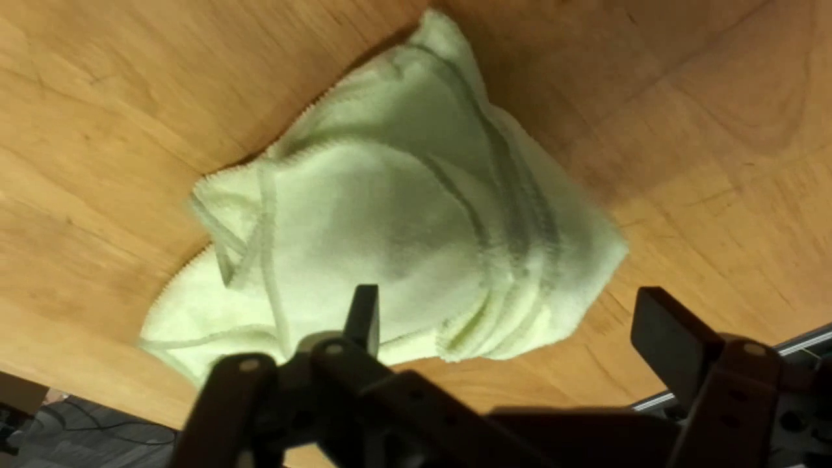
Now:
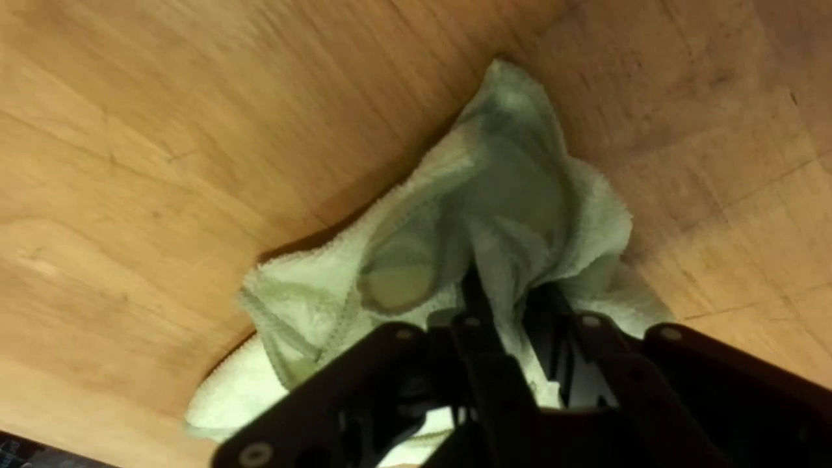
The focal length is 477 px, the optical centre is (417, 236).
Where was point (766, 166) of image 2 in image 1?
[621, 84]
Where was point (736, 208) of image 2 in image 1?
[603, 125]
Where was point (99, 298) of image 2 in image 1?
[45, 222]
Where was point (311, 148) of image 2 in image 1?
[216, 70]
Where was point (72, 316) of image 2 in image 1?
[23, 240]
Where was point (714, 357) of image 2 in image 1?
on the gripper
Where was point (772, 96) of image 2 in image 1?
[612, 16]
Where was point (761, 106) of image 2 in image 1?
[604, 25]
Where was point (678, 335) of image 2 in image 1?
on the gripper
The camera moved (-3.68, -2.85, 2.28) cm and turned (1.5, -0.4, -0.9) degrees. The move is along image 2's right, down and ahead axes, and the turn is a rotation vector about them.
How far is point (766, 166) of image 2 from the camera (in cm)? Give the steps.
Same point in image 1: (621, 84)
Lens distortion: small
Without the rotation = (621, 84) rotated by (-1.5, 0.4, 0.9) degrees = (626, 100)
Parallax in x = 626 − 766 = -140 px
Pixels from centre = 626 − 417 = 209 px
Depth = (focal length × move right − pixels from centre × move ahead) ÷ parallax = (477 × (-3.68) − 209 × 2.28) ÷ (-140) = (-1755.36 − 476.52) ÷ (-140) = -2231.88 ÷ (-140) = 15.9 cm
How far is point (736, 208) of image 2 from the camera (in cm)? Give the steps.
Same point in image 1: (603, 125)
Lens distortion: small
Without the rotation = (603, 125) rotated by (-1.5, 0.4, 0.9) degrees = (607, 141)
Parallax in x = 607 − 736 = -129 px
Pixels from centre = 607 − 417 = 190 px
Depth = (focal length × move right − pixels from centre × move ahead) ÷ parallax = (477 × (-3.68) − 190 × 2.28) ÷ (-129) = (-1755.36 − 433.2) ÷ (-129) = -2188.56 ÷ (-129) = 17.0 cm
